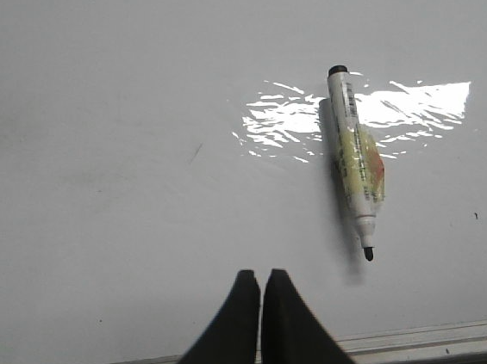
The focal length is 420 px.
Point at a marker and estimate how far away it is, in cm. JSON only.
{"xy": [359, 163], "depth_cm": 26.2}
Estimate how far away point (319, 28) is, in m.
0.325
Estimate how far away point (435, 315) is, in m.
0.257
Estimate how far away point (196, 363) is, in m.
0.070
